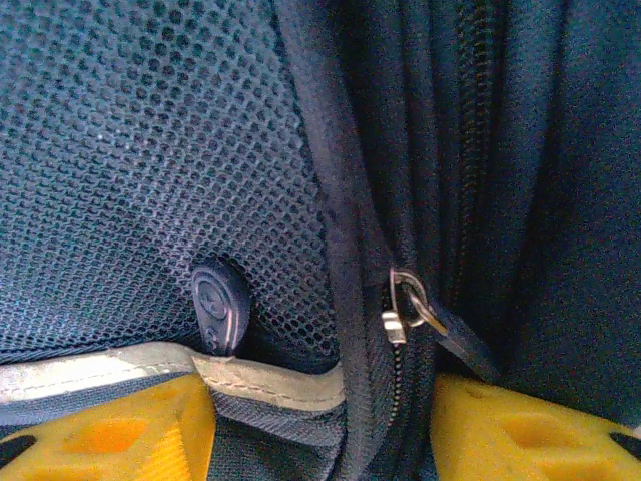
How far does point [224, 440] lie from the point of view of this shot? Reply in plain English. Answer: 0.089m.
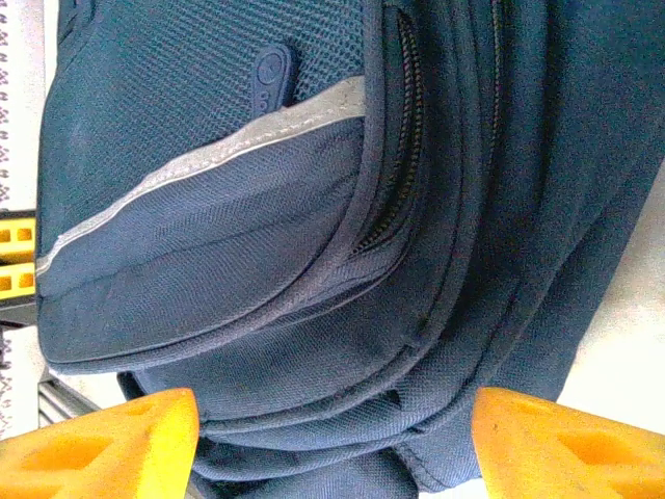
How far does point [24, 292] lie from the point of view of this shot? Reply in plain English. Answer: 0.235m.
